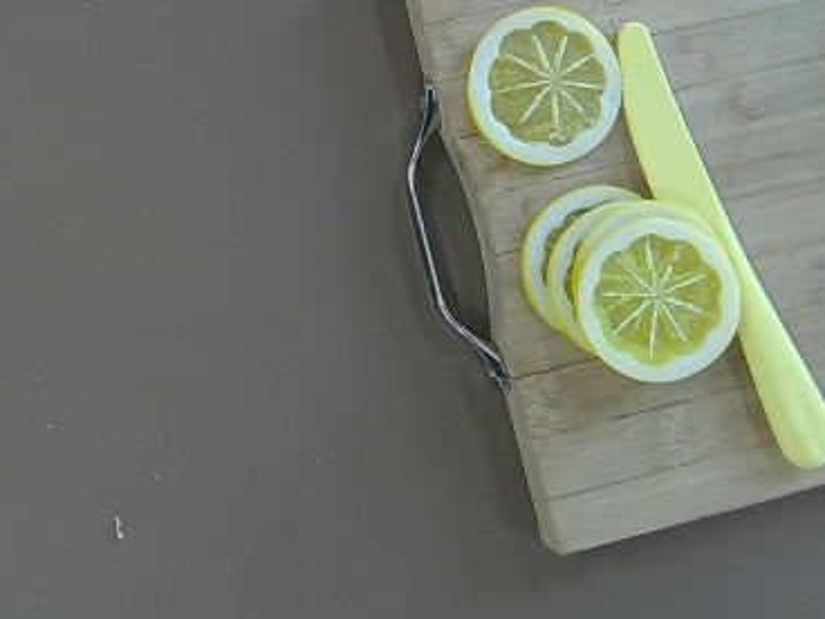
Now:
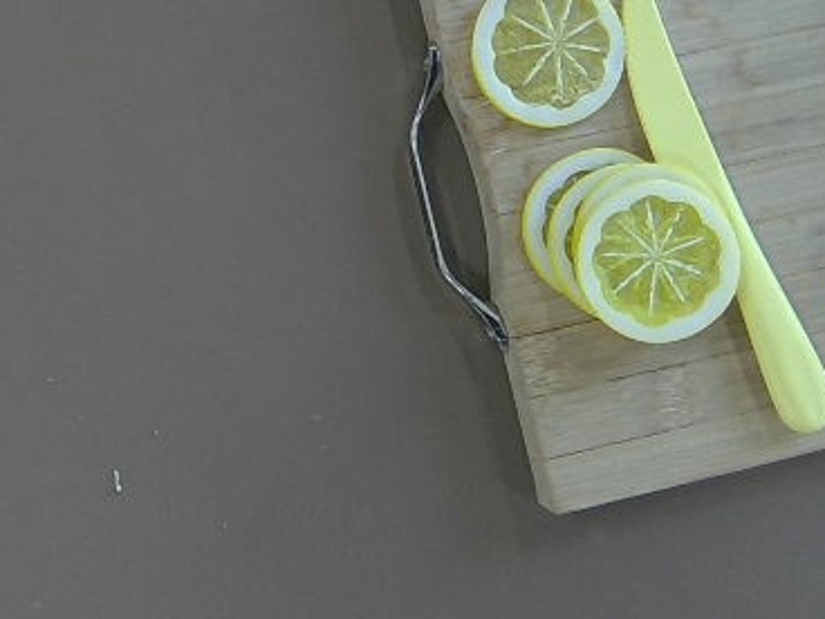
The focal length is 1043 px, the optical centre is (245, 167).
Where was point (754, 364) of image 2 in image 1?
[756, 400]
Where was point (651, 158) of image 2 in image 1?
[649, 195]
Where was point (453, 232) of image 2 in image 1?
[453, 271]
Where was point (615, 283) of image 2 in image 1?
[615, 323]
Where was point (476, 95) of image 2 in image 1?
[473, 134]
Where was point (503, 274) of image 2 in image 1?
[503, 314]
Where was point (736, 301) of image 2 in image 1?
[737, 338]
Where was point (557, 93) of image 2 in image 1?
[554, 130]
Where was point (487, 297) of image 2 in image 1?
[488, 337]
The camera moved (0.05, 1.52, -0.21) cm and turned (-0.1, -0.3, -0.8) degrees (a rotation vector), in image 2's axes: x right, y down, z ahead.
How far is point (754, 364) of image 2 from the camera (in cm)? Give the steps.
Same point in image 1: (756, 400)
Lens distortion: small
With the camera's turn undone = (756, 400) rotated by (0.1, 0.3, 0.8) degrees = (759, 406)
Shift in y = 406 - 364 = 42 px
Pixels from centre = 406 - 167 = 239 px
Depth = (focal length · move down - pixels from centre · move ahead) / shift = (1043 · 1.52 - 239 · (-0.21)) / 42 = (1585.36 - (-50.19)) / 42 = 1635.55 / 42 = 38.9 cm
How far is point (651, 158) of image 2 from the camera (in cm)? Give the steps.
Same point in image 1: (649, 195)
Lens distortion: small
With the camera's turn undone = (649, 195) rotated by (0.1, 0.3, 0.8) degrees = (655, 199)
Shift in y = 199 - 158 = 41 px
Pixels from centre = 199 - 167 = 32 px
Depth = (focal length · move down - pixels from centre · move ahead) / shift = (1043 · 1.52 - 32 · (-0.21)) / 41 = (1585.36 - (-6.72)) / 41 = 1592.08 / 41 = 38.8 cm
